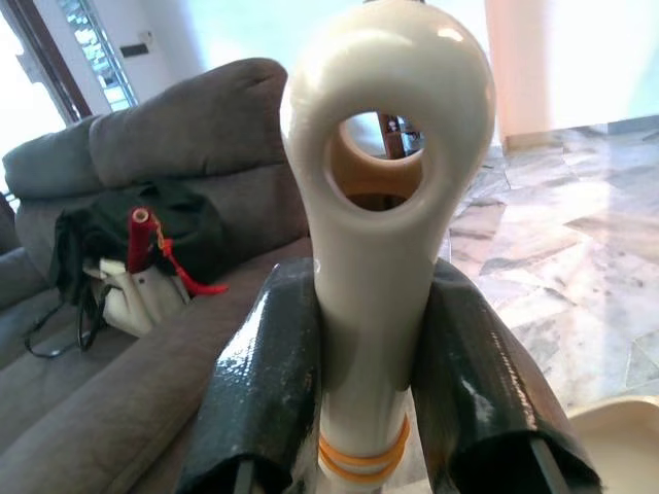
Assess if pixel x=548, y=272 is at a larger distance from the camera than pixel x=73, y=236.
yep
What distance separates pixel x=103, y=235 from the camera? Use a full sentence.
As far as I can tell, pixel x=103, y=235 is 0.850 meters from the camera.
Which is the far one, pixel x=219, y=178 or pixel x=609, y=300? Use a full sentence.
Checking pixel x=219, y=178 against pixel x=609, y=300, the farther from the camera turns out to be pixel x=609, y=300.
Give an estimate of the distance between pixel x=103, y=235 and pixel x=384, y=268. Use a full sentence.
Pixel x=384, y=268 lies at a distance from pixel x=103, y=235 of about 0.917 meters.
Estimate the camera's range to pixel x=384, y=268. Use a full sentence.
The z-distance from the camera to pixel x=384, y=268 is 0.063 meters.
